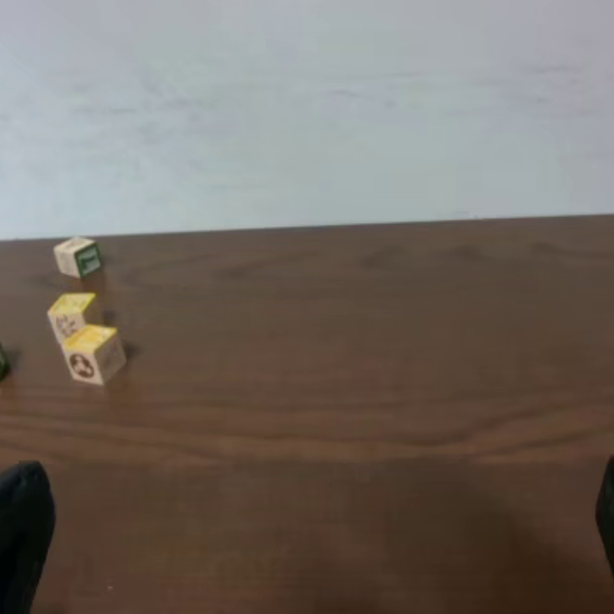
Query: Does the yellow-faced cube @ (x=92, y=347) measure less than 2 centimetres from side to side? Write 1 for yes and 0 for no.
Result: 0
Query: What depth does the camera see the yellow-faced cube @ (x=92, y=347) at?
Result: About 39.1 centimetres.
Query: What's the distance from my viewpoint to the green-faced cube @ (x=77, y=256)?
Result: About 53.4 centimetres.
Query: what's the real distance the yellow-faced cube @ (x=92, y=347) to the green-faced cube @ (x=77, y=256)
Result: About 17.8 centimetres.
